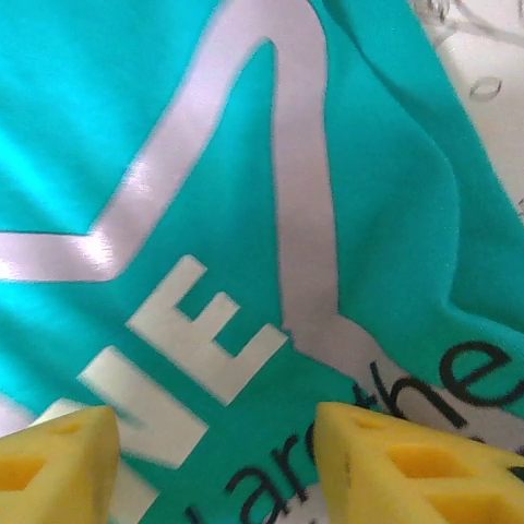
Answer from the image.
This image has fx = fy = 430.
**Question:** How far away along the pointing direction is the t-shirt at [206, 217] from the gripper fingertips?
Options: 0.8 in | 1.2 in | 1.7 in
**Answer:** 1.2 in

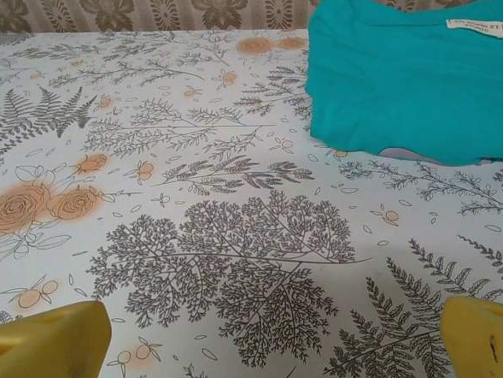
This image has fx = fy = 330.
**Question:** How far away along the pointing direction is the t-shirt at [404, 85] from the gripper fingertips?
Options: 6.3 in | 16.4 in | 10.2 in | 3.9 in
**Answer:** 6.3 in

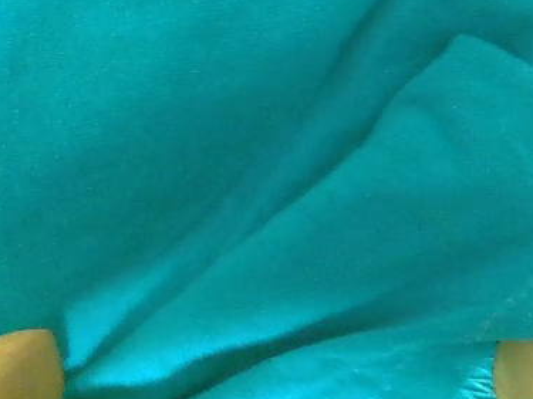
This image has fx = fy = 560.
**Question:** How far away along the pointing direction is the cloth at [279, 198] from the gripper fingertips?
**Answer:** 0.5 in

